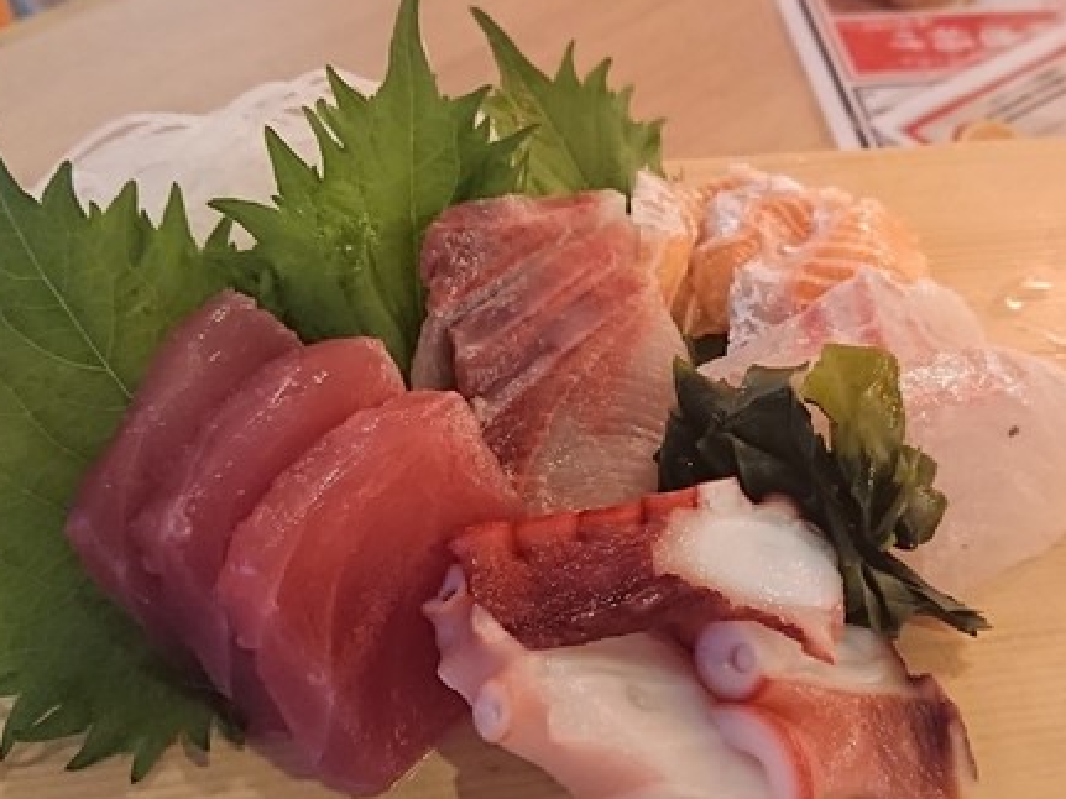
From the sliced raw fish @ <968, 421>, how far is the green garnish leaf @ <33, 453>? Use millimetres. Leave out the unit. 128
